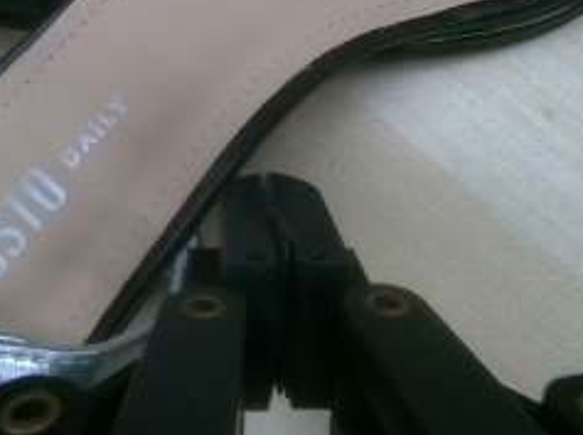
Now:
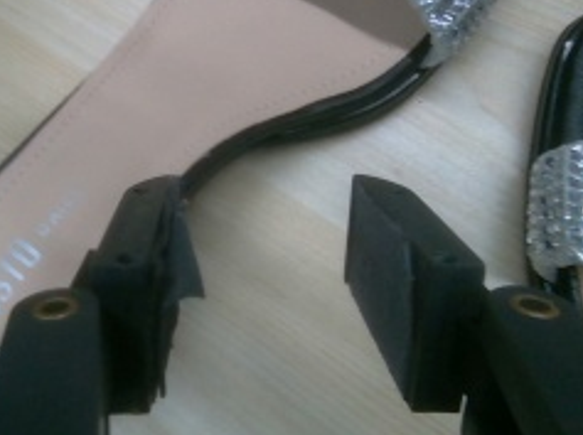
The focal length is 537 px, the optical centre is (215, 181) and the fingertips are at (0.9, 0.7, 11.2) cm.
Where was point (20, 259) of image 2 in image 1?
[38, 198]
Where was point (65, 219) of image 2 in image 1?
[100, 146]
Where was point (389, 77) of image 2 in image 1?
out of view
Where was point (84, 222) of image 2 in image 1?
[129, 153]
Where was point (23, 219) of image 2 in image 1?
[41, 140]
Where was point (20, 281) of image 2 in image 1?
[37, 230]
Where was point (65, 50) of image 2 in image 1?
out of view
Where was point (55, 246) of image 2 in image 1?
[86, 185]
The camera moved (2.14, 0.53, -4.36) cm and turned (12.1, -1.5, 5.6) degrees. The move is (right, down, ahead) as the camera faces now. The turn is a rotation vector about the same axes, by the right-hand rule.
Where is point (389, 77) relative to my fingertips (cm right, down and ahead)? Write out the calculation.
In image 1: out of view, so can't triangulate
Depth ≈ 16.0 cm
Right of the camera = (x - centre x) · depth / focal length = (389 - 215) · 16.0 / 537 = 5.2 cm
Down from the camera = (y - centre y) · depth / focal length = (77 - 181) · 16.0 / 537 = -3.1 cm
From the fingertips = (right, down, depth) - fingertips = (5.2, -3.1, 16.0) - (0.9, 0.7, 11.2) = (4.3, -3.8, 4.8) cm
Between the fingers? no
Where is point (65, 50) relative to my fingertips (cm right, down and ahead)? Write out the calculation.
In image 1: out of view, so can't triangulate
Depth ≈ 19.7 cm
Right of the camera = (x - centre x) · depth / focal length = (65 - 215) · 19.7 / 537 = -5.5 cm
Down from the camera = (y - centre y) · depth / focal length = (50 - 181) · 19.7 / 537 = -4.8 cm
From the fingertips = (right, down, depth) - fingertips = (-5.5, -4.8, 19.7) - (0.9, 0.7, 11.2) = (-6.4, -5.5, 8.5) cm
Between the fingers? no
